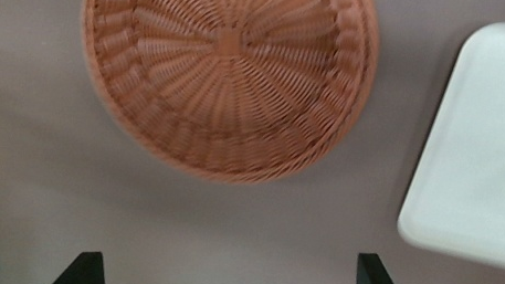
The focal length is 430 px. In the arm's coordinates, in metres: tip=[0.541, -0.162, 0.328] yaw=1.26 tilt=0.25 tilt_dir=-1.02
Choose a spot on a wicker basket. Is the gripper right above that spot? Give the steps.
Wicker basket: at (232, 29)
Spot straight below the gripper: (301, 67)
Gap right in the picture ≈ -0.073 m
Gap up in the picture ≈ 0.040 m
Picture right, in the arm's axes = (cos(yaw), sin(yaw)) = (cos(1.26), sin(1.26)) = (0.306, 0.952)
Picture up, in the arm's axes = (-sin(yaw), cos(yaw)) = (-0.952, 0.306)
Move = gap right * picture right + gap up * picture up = -0.073 * (0.306, 0.952) + 0.040 * (-0.952, 0.306) = (-0.060, -0.057) m
New position = tip + move = (0.541, -0.162) + (-0.060, -0.057) = (0.481, -0.219) m
Length of the move = sqrt((-0.060)^2 + (-0.057)^2) = 0.083 m
Lined up (within 0.02 m)? 0.083 >= 0.02, so no
